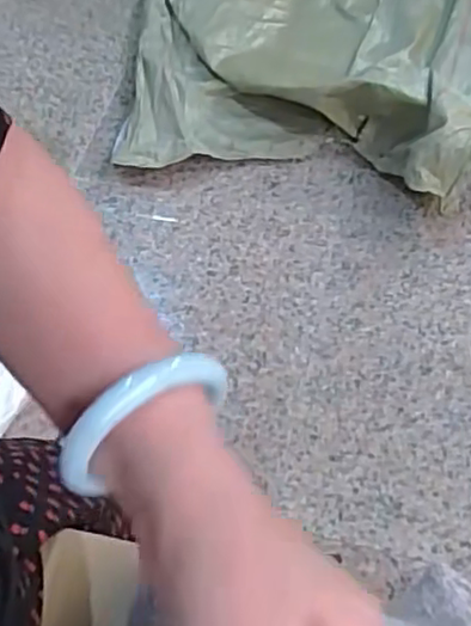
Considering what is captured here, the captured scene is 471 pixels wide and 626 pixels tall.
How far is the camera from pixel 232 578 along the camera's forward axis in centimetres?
24.1

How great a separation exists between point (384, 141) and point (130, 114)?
585 millimetres

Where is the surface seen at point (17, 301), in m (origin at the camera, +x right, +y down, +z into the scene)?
(-0.089, -0.007, 0.312)

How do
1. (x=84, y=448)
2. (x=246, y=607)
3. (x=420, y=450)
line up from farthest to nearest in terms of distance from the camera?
(x=420, y=450)
(x=84, y=448)
(x=246, y=607)

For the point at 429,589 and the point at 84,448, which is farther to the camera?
the point at 429,589

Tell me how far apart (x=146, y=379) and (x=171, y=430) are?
0.021 metres

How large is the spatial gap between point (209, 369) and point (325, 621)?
0.094 meters

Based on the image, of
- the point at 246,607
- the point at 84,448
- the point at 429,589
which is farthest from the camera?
the point at 429,589

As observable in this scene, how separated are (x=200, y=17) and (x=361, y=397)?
3.343 feet

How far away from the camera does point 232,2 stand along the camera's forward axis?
5.727 ft

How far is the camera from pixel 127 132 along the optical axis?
1.625 meters

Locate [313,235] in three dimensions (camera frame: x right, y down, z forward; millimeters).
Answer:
(161, -161, 1491)

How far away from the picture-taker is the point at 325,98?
1474 millimetres

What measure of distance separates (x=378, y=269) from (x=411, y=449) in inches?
13.66

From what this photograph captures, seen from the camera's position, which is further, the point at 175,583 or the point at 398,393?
the point at 398,393

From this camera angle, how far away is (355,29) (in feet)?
5.727

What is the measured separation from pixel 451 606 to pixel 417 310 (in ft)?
3.105

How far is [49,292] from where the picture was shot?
0.994 ft

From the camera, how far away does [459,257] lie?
1.423m

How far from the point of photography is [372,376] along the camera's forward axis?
1.343 meters

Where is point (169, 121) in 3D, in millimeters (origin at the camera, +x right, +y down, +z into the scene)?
(-151, -440, 1641)

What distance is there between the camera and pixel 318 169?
1.551 meters

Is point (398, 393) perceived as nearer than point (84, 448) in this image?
No
